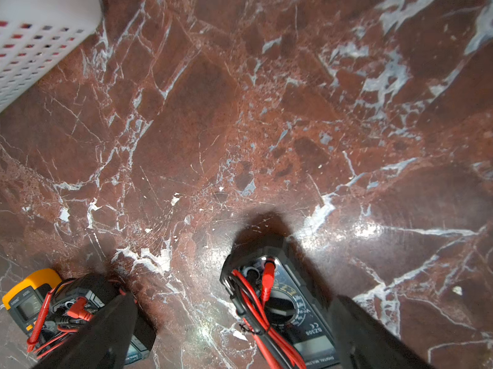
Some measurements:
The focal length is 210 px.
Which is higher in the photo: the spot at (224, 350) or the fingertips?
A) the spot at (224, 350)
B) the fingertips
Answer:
B
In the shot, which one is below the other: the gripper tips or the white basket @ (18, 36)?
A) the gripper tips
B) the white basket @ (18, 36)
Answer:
A
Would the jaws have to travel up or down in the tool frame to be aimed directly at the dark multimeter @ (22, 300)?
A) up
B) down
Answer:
B
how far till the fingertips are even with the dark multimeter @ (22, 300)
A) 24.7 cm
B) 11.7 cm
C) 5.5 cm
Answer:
B
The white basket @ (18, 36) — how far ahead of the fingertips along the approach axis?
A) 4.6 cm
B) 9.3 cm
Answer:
B
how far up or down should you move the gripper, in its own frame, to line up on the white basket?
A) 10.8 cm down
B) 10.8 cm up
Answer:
B
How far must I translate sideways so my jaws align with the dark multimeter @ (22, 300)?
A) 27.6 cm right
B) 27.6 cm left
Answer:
B
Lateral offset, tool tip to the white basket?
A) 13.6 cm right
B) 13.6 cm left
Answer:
B
